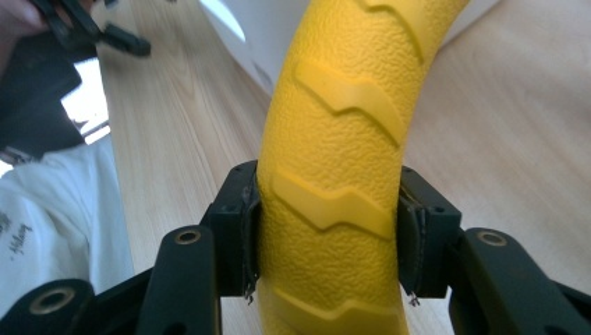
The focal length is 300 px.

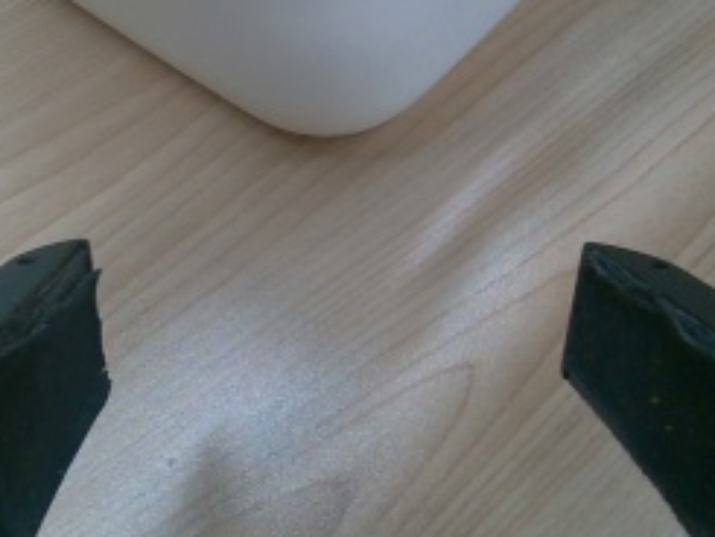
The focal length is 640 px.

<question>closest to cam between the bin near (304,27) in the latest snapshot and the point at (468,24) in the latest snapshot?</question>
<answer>The bin near (304,27) in the latest snapshot is nearer.</answer>
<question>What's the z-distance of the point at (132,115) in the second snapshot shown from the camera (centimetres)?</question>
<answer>Depth: 17.6 centimeters.</answer>
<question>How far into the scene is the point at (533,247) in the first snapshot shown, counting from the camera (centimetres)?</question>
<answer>It's roughly 18.1 centimeters from the lens.</answer>
